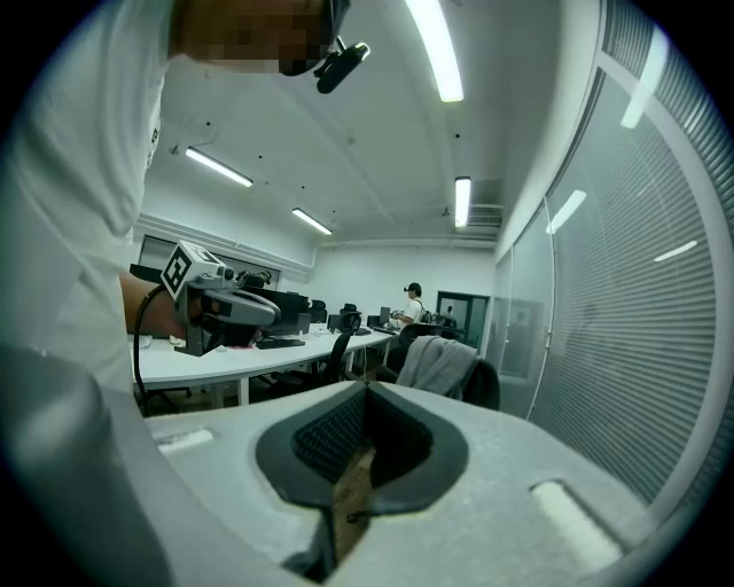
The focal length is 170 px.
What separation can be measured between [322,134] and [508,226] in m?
3.407

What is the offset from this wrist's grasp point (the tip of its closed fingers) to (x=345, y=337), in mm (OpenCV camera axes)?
(-176, 306, 1247)

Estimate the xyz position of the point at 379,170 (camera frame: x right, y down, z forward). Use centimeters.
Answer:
(20.2, -237.3, 292.9)

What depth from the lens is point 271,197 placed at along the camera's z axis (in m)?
3.831

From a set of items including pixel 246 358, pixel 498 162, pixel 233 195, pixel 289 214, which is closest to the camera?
pixel 246 358

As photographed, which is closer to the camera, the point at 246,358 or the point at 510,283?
the point at 246,358

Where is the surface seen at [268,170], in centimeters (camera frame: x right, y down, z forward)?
(-210.8, -260.1, 291.0)

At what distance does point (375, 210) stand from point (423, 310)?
2962mm

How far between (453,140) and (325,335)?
11.917 feet

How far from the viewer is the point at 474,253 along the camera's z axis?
12.877 ft

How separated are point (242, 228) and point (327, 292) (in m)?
3.080

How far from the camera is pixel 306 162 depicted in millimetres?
2767

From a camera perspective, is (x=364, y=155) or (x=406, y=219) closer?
(x=364, y=155)

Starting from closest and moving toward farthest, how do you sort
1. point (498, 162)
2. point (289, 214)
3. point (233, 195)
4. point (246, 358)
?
point (246, 358) < point (498, 162) < point (233, 195) < point (289, 214)

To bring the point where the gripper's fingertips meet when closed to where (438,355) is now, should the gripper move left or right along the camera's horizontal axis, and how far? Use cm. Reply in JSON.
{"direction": "right", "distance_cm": 19.1}

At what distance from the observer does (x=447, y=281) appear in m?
4.144

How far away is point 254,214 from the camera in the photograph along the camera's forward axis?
12.686 feet

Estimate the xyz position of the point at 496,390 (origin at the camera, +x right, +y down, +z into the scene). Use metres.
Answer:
(0.350, 0.269, 0.375)

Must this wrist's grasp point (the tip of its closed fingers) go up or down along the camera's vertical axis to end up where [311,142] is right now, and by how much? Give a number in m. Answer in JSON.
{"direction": "up", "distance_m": 2.617}

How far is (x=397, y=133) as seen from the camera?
2.102m

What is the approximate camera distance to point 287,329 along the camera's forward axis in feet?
5.908

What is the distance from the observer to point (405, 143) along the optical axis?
2272 mm

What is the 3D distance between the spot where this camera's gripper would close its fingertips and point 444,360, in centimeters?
36.9

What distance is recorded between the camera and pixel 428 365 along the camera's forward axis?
0.418m

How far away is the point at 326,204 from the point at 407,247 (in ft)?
8.120

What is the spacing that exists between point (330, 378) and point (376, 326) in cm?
267.7
